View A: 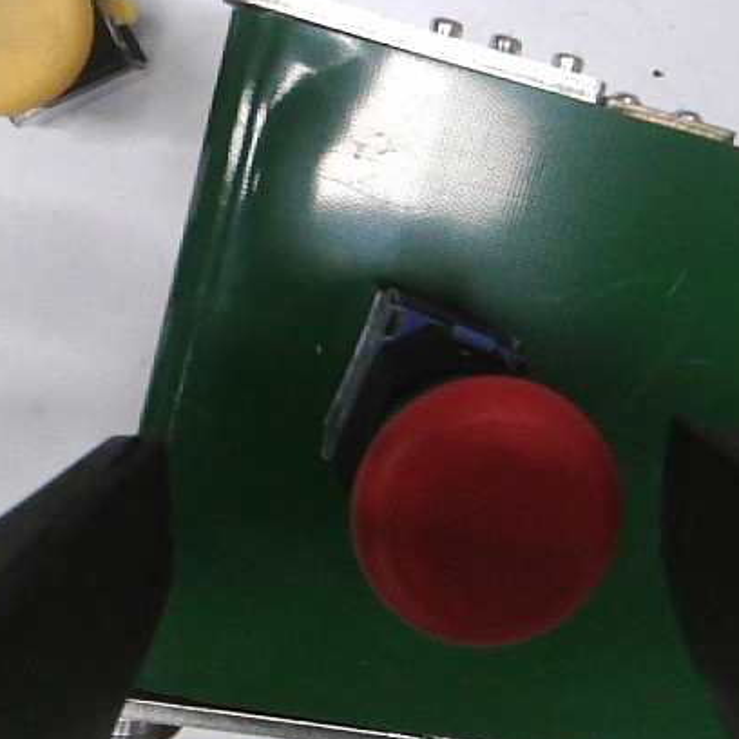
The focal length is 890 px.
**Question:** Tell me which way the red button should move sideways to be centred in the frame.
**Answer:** Left.

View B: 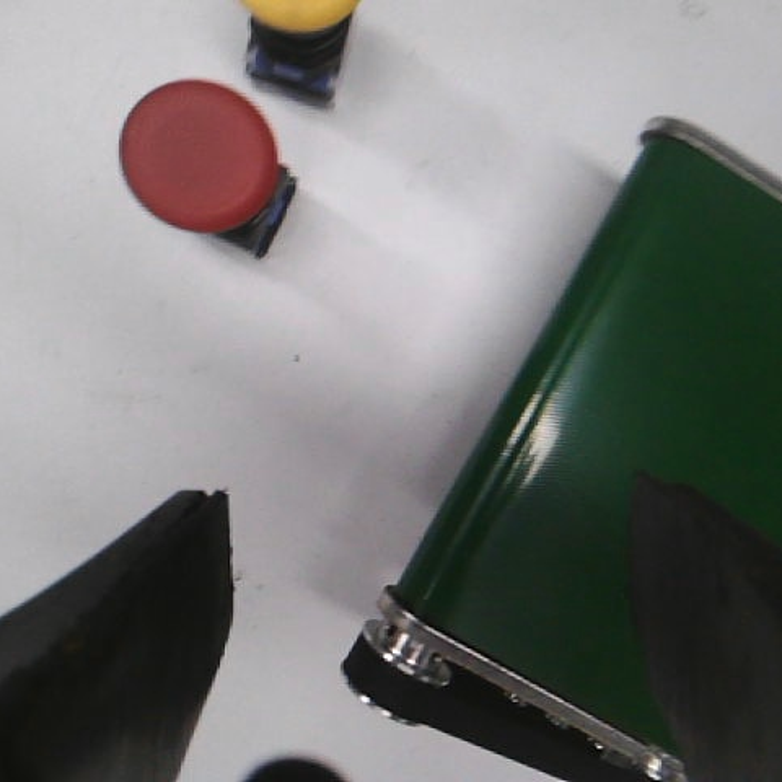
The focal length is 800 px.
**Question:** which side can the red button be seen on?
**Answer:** Left.

